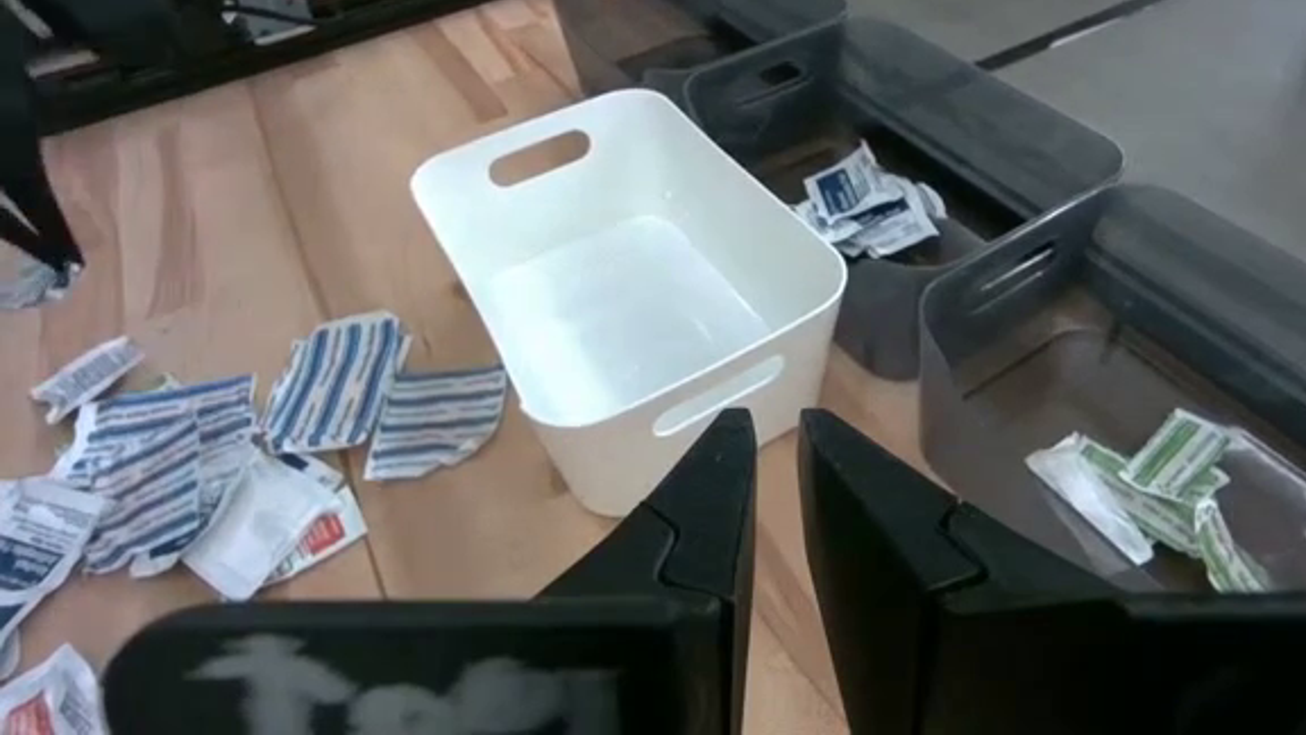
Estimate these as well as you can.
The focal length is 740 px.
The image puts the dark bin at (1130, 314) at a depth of 35.1cm.
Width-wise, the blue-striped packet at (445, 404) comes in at 5.7cm.
